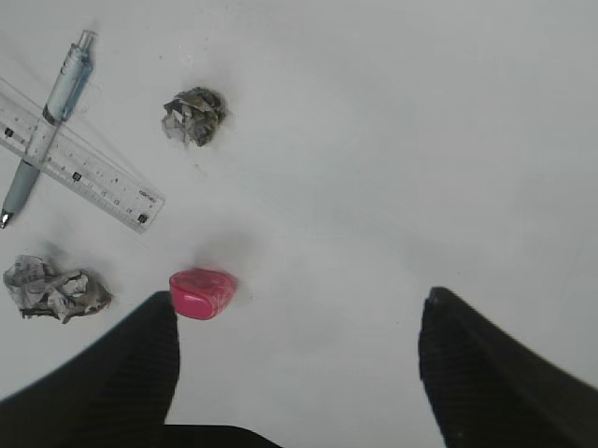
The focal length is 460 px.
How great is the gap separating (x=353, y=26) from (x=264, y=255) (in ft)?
0.505

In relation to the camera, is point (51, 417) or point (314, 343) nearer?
point (51, 417)

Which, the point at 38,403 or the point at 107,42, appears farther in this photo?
the point at 107,42

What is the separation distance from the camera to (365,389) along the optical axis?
318 mm

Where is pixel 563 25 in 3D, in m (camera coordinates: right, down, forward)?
(0.145, -0.100, 0.254)

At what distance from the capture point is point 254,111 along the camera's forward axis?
289 mm

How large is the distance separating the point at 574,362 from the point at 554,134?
14.5 cm

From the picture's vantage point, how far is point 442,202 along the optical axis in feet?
0.931

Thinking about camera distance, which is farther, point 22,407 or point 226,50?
point 226,50

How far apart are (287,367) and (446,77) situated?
8.56 inches

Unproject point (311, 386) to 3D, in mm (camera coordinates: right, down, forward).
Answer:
(8, 127, 324)

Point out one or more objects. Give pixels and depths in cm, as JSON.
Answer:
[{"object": "pink pencil sharpener", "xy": [201, 292], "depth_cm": 28.5}]

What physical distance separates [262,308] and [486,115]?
18.9 centimetres

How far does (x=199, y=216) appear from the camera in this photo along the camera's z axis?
309 millimetres

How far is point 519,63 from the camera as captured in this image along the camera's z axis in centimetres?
26.1

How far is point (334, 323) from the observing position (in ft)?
1.021

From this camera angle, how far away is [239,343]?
1.066 ft

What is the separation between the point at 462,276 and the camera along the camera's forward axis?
0.292m
